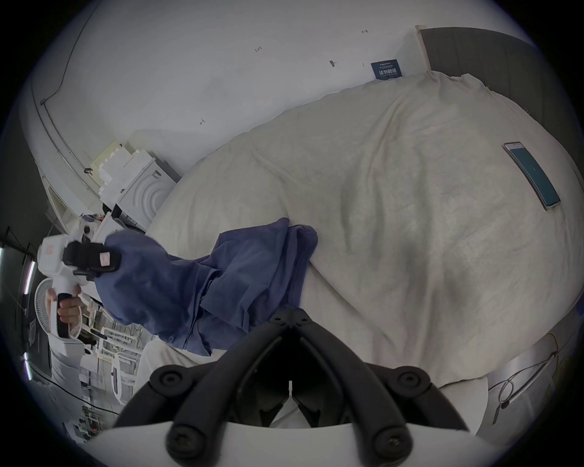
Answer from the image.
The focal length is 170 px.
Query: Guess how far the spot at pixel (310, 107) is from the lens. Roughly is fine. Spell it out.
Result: Six hundred ninety-one millimetres
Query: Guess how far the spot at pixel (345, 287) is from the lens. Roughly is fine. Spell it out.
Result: One hundred eighty-seven millimetres
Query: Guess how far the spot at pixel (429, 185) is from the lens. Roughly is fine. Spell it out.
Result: One hundred ninety-seven millimetres
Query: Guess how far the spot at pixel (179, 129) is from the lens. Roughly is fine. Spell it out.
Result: One thousand forty-six millimetres
